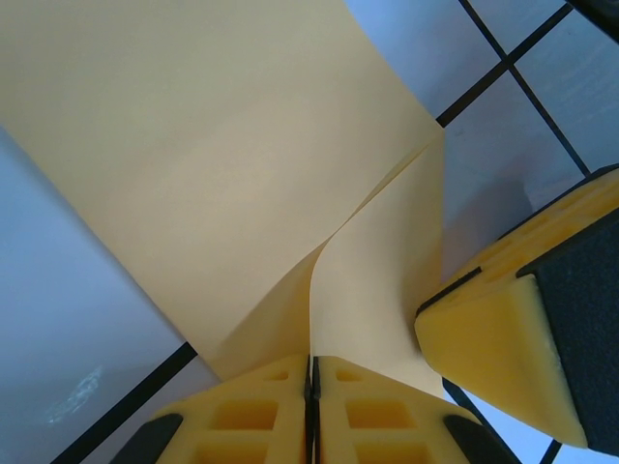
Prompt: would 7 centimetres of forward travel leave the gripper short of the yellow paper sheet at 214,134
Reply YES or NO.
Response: NO

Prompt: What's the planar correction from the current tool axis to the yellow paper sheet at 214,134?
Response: The sideways and vertical offset from the gripper's axis to the yellow paper sheet at 214,134 is 2.5 centimetres to the left and 5.2 centimetres up.

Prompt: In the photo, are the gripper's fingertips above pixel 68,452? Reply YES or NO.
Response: YES.

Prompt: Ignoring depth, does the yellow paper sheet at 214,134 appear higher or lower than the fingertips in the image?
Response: The yellow paper sheet at 214,134 is higher in the image.

